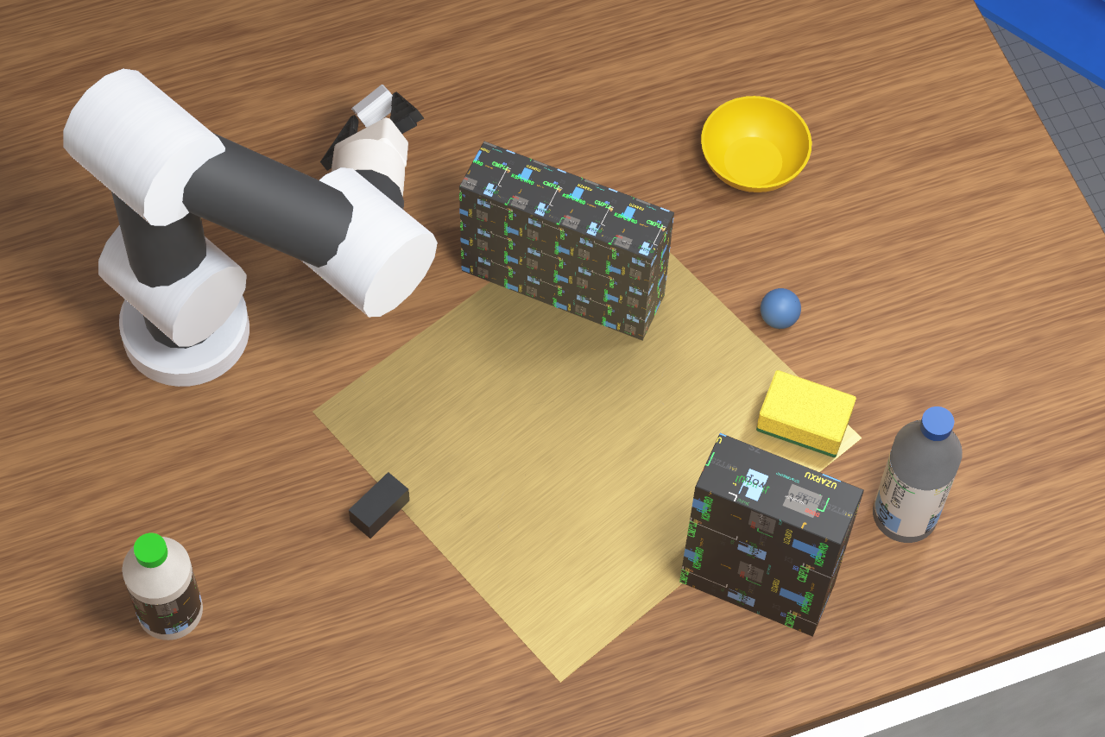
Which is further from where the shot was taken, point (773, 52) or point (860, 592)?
point (773, 52)

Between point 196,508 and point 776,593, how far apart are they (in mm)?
587

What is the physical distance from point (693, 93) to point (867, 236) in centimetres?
26.0

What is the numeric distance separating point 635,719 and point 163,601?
46.4 cm

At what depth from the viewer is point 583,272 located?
237.7 centimetres

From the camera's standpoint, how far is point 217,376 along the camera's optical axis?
2410 millimetres

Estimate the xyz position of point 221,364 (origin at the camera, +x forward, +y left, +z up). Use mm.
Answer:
(2397, 340, 4)

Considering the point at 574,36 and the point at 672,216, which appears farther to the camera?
the point at 574,36

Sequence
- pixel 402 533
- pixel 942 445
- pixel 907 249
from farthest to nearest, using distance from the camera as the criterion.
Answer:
pixel 907 249
pixel 402 533
pixel 942 445

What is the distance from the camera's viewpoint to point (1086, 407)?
241.7 cm

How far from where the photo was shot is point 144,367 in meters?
2.392

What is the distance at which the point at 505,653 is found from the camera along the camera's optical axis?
2276 millimetres

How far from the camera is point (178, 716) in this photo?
2239mm

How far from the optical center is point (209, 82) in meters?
2.594

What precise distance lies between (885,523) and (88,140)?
0.862 metres

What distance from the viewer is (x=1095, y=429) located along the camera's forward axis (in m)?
2.405

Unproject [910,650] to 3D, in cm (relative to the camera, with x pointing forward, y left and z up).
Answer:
(228.5, -35.1, -27.6)
